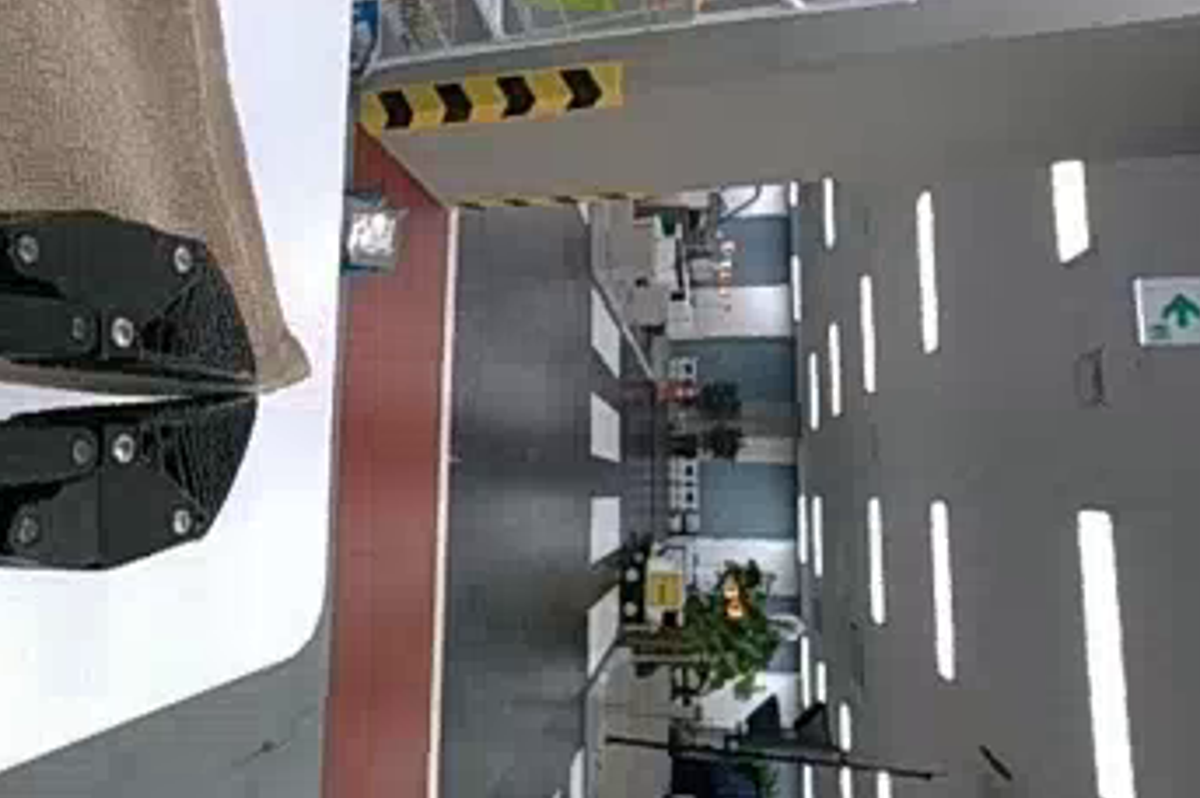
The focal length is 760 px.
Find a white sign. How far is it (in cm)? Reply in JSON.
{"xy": [1149, 330], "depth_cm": 247.8}
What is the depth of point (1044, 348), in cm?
389.5
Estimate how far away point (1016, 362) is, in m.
4.240
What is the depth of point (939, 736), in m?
5.684
